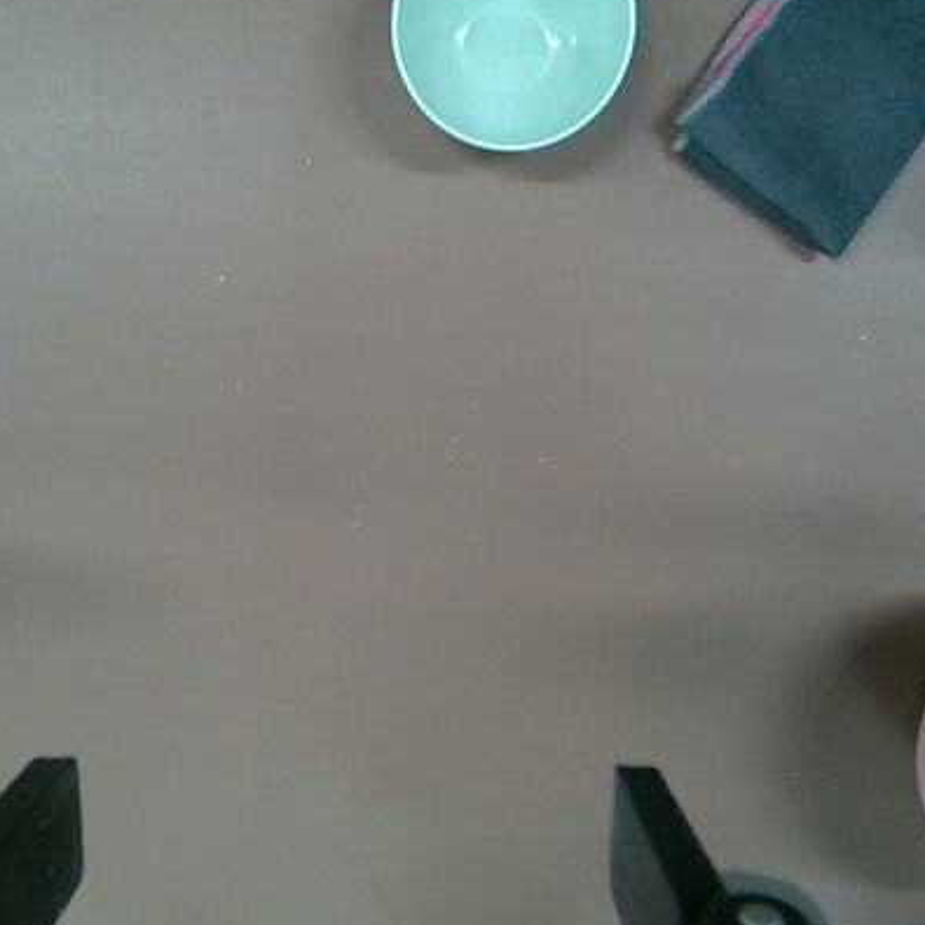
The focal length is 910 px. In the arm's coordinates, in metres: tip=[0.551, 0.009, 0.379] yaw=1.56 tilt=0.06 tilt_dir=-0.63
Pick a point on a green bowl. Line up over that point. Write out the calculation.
Green bowl: pixel (511, 22)
Where the gripper would land: (412, 448)
Gap right in the image ≈ 0.056 m
Gap up in the image ≈ 0.236 m
Image right, in the arm's axes = (cos(yaw), sin(yaw)) = (cos(1.56), sin(1.56)) = (0.011, 1.000)
Image up, in the arm's axes = (-sin(yaw), cos(yaw)) = (-1.000, 0.011)
Move = gap right × image right + gap up × image up = 0.056 × (0.011, 1.000) + 0.236 × (-1.000, 0.011) = (-0.235, 0.059) m
New position = tip + move = (0.551, 0.009) + (-0.235, 0.059) = (0.316, 0.068) m
Length of the move = √((-0.235)² + 0.059²) = 0.242 m
Already lined up (within 0.02 m)? 0.242 ≥ 0.02, so no
